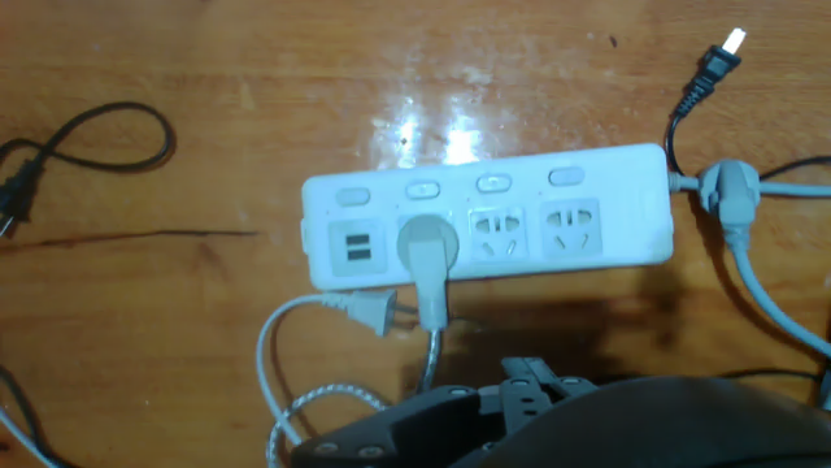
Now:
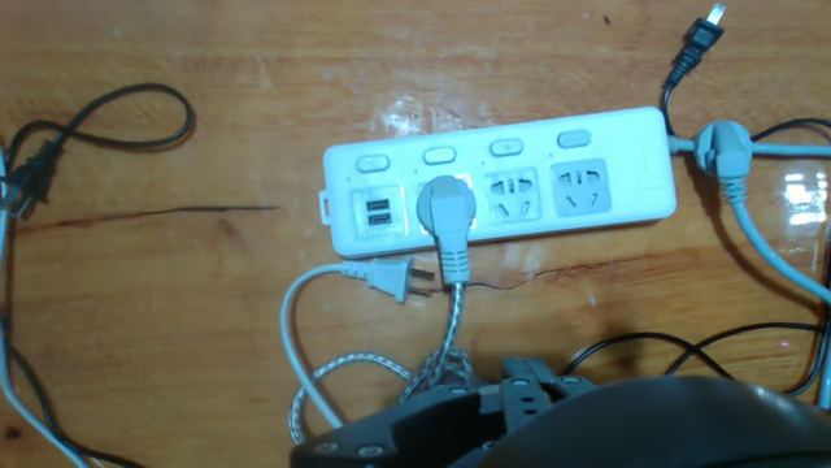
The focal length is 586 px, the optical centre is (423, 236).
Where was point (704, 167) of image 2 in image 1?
[707, 208]
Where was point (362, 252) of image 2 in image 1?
[341, 287]
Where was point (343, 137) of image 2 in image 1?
[327, 161]
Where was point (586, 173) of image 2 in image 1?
[577, 213]
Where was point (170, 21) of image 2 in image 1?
[150, 34]
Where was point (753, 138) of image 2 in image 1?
[765, 176]
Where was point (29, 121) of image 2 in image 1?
[9, 139]
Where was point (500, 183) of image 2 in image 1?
[486, 221]
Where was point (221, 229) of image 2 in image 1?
[201, 253]
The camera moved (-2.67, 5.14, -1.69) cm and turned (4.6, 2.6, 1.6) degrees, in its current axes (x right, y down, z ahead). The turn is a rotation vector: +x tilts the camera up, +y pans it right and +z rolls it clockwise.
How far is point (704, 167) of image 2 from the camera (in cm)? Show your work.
Match in image 1: (707, 208)
Lens distortion: small
Corrected for the turn = (707, 208) rotated by (-4.6, -2.6, -1.6) degrees = (674, 248)
Parallax in y = 248 - 167 = 81 px
Pixels from centre = 248 - 236 = 12 px
Depth = (focal length · move down - pixels from centre · move ahead) / parallax = (586 · 5.14 - 12 · (-1.69)) / 81 = (3012.04 - (-20.28)) / 81 = 3032.32 / 81 = 37.4 cm
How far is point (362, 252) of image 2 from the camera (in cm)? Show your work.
Match in image 1: (341, 287)
Lens distortion: small
Corrected for the turn = (341, 287) rotated by (-4.6, -2.6, -1.6) degrees = (315, 338)
Parallax in y = 338 - 252 = 86 px
Pixels from centre = 338 - 236 = 102 px
Depth = (focal length · move down - pixels from centre · move ahead) / parallax = (586 · 5.14 - 102 · (-1.69)) / 86 = (3012.04 - (-172.38)) / 86 = 3184.42 / 86 = 37.0 cm
